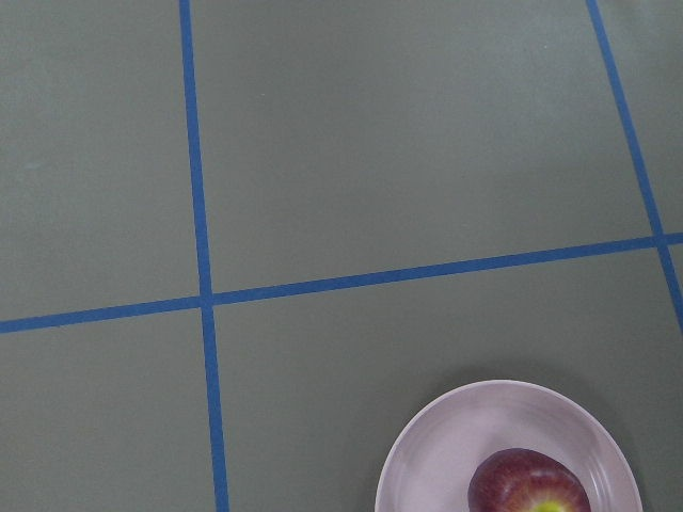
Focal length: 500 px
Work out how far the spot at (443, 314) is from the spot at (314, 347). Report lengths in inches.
It's about 4.5 in.

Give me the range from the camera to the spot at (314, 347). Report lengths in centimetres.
42.0 cm.

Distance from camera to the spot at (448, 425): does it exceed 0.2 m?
Yes

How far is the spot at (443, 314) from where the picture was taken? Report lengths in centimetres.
It's roughly 42.7 cm from the lens.

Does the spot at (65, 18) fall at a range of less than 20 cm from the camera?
No

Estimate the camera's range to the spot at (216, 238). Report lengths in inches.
17.3 in, roughly.

